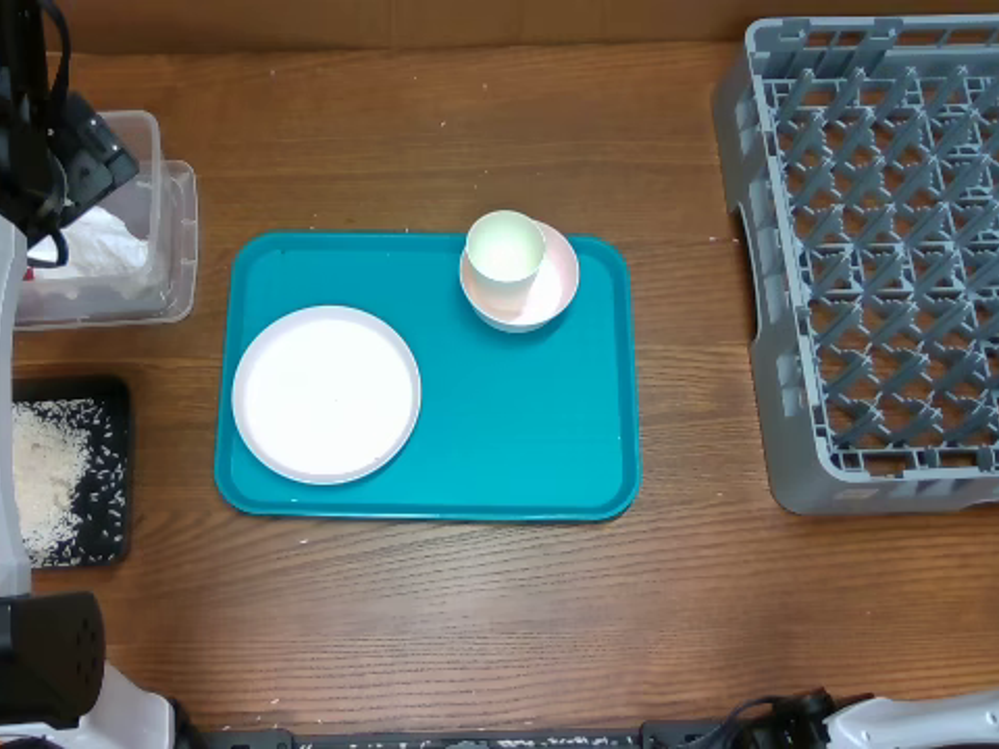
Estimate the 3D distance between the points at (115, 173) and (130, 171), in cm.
1.0
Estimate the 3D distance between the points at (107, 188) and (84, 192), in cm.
1.5
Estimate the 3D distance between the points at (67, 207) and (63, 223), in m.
0.011
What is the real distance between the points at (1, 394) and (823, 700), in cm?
60.6
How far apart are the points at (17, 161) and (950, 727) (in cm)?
61.2
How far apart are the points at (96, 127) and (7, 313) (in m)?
0.232
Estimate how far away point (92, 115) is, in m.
0.645
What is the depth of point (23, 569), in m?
0.441
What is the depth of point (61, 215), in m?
0.626
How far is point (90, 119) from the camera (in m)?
0.645
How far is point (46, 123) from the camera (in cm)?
61.9
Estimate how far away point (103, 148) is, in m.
0.649
